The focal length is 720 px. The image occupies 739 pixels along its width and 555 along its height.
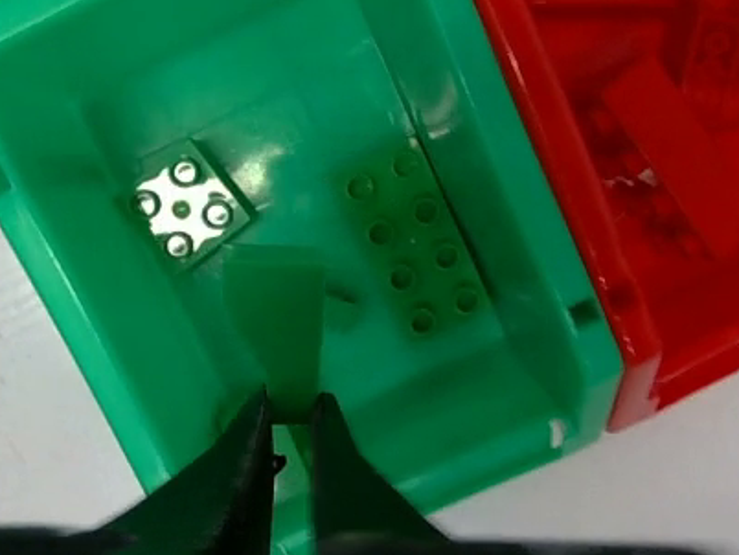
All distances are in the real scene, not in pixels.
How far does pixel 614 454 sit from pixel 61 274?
202mm

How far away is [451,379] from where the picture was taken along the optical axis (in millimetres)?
251

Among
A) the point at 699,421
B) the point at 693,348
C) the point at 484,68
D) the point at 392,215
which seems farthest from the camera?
the point at 699,421

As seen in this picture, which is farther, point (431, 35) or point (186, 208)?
point (186, 208)

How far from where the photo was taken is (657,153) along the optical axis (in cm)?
21.8

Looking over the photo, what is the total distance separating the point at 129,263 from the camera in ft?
0.686

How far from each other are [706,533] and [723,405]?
0.166 ft

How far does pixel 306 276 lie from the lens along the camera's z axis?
127 millimetres

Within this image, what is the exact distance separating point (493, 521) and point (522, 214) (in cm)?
14.1

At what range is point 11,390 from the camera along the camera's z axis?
0.245 metres

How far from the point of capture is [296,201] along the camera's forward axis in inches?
9.55

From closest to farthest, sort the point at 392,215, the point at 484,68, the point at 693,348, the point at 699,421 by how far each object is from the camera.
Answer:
the point at 484,68 < the point at 693,348 < the point at 392,215 < the point at 699,421

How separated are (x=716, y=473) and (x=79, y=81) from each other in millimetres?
257

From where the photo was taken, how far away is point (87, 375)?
0.168m

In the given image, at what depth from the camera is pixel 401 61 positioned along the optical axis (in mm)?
215

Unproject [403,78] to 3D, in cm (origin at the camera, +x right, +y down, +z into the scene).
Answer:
(1.0, -6.1, 22.6)

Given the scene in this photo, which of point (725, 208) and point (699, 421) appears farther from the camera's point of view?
point (699, 421)

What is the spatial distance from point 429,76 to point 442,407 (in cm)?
10.8

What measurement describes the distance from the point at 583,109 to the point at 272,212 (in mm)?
103

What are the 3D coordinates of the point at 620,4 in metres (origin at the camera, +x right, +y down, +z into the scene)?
(0.076, -0.082, 0.227)

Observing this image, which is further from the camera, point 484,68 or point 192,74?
point 192,74

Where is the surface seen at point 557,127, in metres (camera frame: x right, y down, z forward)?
(0.043, -0.034, 0.170)

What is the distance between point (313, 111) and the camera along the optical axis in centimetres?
23.9
